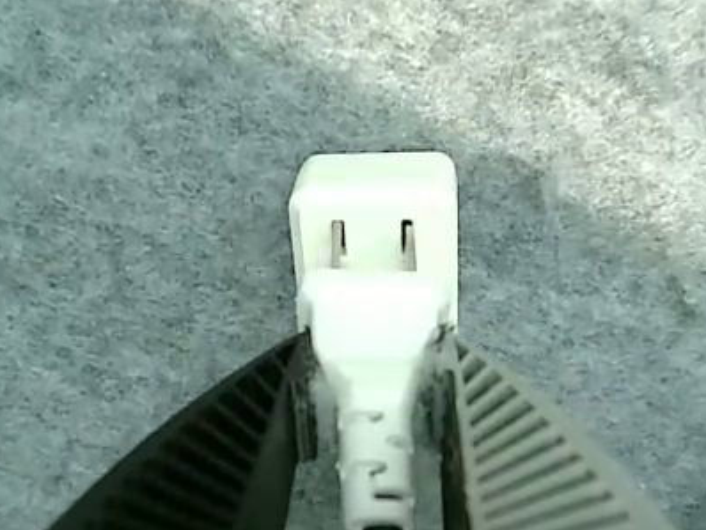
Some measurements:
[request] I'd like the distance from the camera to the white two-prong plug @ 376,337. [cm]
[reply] Around 13cm
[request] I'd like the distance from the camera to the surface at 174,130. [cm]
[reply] Around 15cm
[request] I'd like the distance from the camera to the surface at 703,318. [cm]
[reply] Around 16cm
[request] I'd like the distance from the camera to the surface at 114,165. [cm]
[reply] Around 16cm
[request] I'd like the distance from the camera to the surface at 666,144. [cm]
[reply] Around 14cm
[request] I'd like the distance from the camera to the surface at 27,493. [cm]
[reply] Around 20cm
